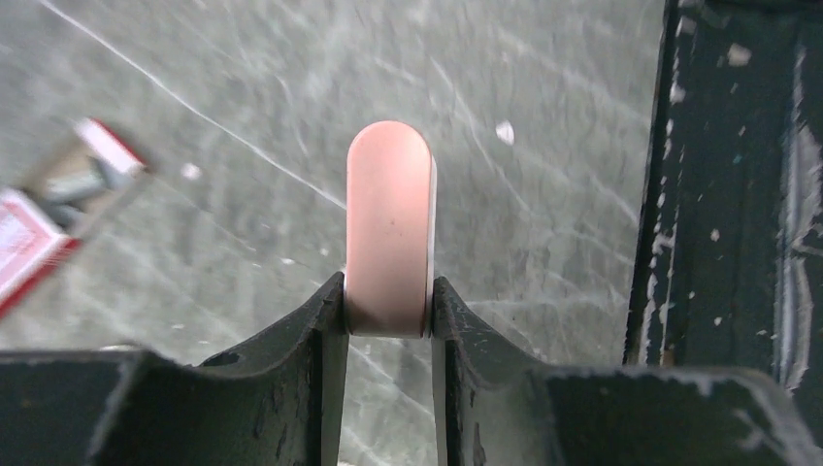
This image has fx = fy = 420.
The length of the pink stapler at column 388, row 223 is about 59 millimetres.
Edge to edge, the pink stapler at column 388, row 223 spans 23 millimetres.
